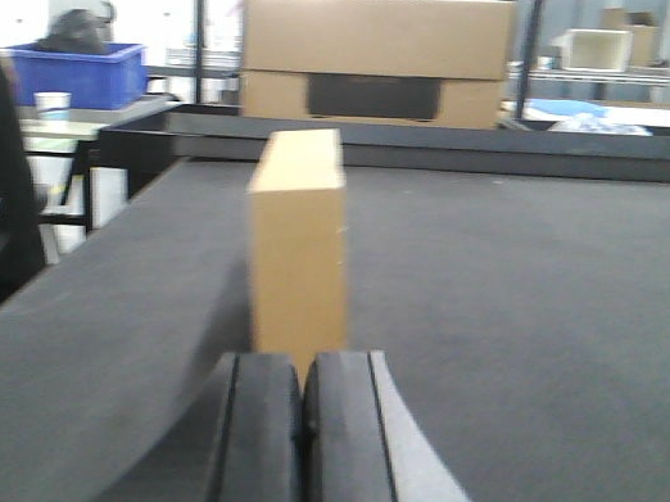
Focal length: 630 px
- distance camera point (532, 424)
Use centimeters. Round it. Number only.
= 43
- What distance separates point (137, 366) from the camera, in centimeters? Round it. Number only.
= 46
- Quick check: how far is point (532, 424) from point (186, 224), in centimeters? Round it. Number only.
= 50
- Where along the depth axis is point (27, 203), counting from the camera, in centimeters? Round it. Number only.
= 118
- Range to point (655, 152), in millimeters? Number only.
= 1138
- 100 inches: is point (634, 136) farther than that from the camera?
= Nope
